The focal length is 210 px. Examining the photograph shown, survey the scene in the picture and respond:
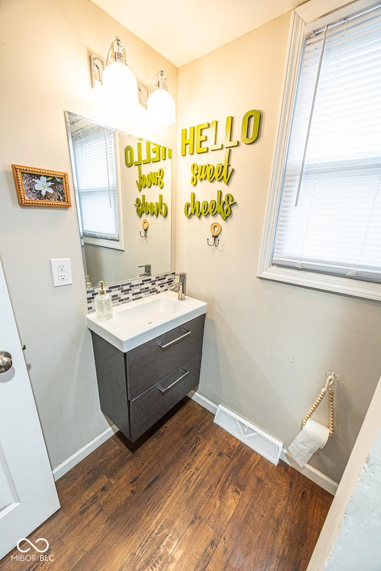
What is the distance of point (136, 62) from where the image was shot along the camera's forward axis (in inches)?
44.9

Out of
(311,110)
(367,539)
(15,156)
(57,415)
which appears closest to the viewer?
(367,539)

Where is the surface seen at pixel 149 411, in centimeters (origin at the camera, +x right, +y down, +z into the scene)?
(-24, 74, 123)

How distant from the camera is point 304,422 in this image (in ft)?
3.93

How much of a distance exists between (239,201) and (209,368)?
1.23 metres

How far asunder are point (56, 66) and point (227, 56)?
874 millimetres

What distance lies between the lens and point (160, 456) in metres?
1.38

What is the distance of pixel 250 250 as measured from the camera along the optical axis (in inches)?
50.1

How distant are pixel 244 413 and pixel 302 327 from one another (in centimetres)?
81

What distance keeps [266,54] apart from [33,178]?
4.10 feet

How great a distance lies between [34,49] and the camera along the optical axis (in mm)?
824

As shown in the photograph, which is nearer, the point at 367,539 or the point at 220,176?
the point at 367,539

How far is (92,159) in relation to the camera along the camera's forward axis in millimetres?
1095

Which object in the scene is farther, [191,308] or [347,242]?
[191,308]

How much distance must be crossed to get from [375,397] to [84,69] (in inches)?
72.4

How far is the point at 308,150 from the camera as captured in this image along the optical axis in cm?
103

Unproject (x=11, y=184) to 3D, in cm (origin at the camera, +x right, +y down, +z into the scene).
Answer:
(-71, -40, 84)

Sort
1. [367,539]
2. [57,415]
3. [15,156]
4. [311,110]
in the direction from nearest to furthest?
[367,539] → [15,156] → [311,110] → [57,415]

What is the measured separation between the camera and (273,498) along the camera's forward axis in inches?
46.8

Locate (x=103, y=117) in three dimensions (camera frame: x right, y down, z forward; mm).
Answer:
(-443, -855, 1072)

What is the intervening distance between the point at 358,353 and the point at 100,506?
1.55 m

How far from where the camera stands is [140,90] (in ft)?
3.87

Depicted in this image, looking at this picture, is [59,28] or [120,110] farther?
[120,110]
